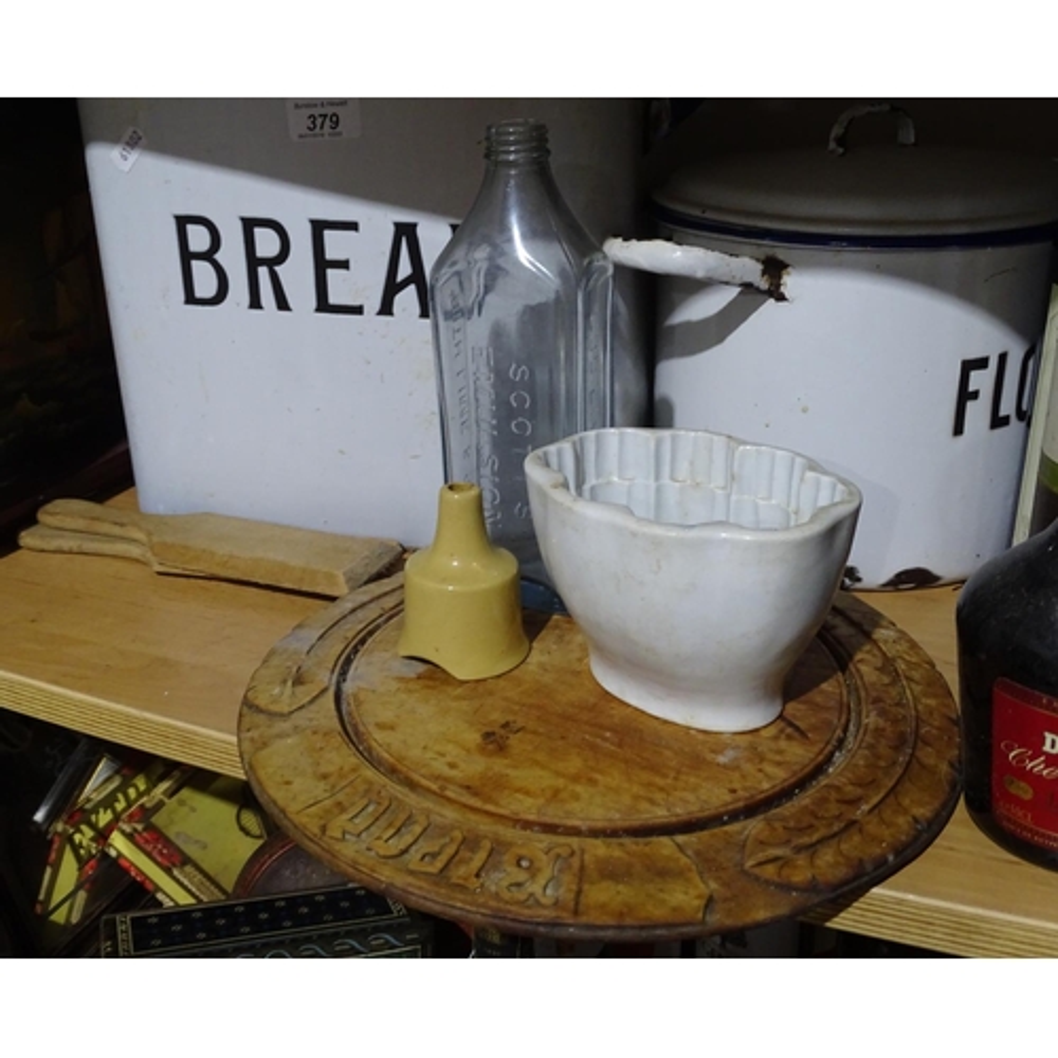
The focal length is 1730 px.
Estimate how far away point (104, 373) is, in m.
0.99
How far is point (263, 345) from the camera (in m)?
0.87
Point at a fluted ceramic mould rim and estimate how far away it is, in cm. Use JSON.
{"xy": [695, 483], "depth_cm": 76.1}
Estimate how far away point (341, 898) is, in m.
0.85
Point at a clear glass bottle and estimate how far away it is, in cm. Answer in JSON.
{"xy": [519, 333], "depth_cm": 82.7}
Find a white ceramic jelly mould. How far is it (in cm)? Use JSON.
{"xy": [690, 563], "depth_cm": 66.0}
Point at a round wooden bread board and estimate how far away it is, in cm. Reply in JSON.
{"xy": [595, 779], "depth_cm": 68.0}
